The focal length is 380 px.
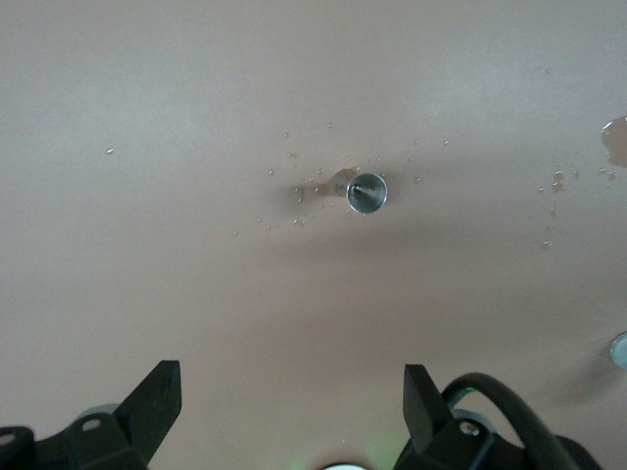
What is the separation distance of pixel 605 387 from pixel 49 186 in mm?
987

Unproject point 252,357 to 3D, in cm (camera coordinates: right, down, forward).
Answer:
(-10.2, 18.9, 60.2)

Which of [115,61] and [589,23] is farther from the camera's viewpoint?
[589,23]

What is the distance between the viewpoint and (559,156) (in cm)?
58.4

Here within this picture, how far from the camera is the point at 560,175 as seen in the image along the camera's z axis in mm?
592

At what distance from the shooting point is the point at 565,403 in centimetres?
70.4

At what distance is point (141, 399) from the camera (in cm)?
12.8

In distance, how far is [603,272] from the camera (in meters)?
0.65

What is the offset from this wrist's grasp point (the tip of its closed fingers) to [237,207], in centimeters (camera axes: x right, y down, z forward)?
(-10.2, -10.8, 37.7)

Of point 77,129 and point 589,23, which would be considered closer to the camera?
point 77,129

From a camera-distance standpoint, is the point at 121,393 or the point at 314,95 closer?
the point at 314,95

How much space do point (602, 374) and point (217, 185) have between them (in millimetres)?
765

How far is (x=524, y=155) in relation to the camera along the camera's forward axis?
1.891 ft

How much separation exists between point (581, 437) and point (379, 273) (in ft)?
1.78

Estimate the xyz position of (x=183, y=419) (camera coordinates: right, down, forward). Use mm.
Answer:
(-216, 294, 615)

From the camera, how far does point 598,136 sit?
58.4 centimetres

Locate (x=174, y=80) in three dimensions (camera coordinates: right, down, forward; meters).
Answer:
(-0.184, -0.206, 0.491)

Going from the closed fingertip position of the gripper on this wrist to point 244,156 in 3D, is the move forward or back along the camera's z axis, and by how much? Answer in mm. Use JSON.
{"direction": "forward", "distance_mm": 362}

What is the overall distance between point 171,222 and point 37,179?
0.18 metres

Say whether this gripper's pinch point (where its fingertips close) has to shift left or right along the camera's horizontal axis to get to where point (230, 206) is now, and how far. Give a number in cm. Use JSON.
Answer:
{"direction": "left", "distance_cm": 11.1}

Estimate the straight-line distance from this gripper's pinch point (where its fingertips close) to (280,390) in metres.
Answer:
0.50

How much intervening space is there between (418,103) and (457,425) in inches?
19.98

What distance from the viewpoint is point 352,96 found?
0.52 m

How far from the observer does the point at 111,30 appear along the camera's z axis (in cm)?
46.9

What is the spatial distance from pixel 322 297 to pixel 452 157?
0.943 ft
